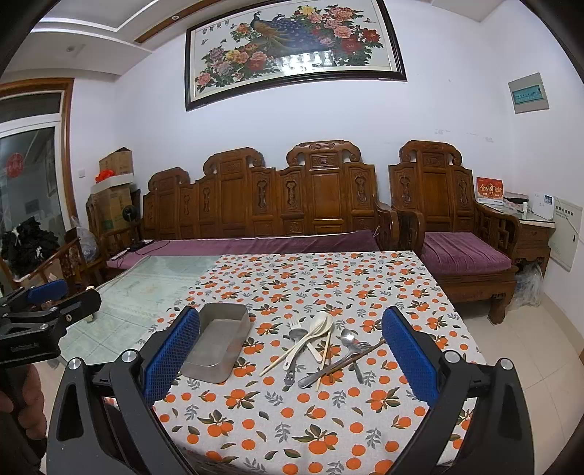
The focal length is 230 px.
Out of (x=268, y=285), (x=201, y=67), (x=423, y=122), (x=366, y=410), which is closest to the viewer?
(x=366, y=410)

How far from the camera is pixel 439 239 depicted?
114.8 centimetres

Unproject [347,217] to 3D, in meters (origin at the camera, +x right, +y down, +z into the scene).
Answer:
(0.384, -0.198, 1.487)

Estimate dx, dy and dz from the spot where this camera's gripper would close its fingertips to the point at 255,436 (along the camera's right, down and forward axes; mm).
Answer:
(-55, 257, 125)

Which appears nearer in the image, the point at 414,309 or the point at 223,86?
the point at 414,309

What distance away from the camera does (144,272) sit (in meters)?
0.912

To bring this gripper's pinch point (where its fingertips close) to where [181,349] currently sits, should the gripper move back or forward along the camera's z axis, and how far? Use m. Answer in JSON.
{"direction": "back", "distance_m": 0.040}

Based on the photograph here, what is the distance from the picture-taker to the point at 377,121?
4.369 ft

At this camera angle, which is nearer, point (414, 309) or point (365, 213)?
point (414, 309)

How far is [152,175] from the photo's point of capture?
6.068ft

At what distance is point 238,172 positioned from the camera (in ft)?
5.329

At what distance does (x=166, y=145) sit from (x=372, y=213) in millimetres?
1879

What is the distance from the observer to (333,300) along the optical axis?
600mm

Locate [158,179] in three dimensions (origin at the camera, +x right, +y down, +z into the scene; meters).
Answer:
(-1.261, -0.639, 1.808)

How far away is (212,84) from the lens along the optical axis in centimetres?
144.3

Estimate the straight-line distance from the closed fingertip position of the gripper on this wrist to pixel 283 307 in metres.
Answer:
0.487

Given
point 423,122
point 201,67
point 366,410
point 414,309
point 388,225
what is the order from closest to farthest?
point 366,410 < point 414,309 < point 388,225 < point 423,122 < point 201,67

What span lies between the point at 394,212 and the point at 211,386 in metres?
0.943

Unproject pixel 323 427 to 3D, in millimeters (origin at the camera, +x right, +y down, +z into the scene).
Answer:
(50, 280, 263)

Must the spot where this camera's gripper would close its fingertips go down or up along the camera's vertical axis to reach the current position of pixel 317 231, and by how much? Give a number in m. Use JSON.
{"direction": "up", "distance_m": 0.141}

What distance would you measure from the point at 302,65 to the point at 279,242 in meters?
1.344

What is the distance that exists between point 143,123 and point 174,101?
46.3 centimetres

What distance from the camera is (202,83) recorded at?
1.451 m

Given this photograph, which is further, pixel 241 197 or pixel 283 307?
pixel 241 197

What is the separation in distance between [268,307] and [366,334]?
0.273 metres

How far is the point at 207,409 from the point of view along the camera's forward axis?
0.301 meters

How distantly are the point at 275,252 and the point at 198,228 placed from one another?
0.837m
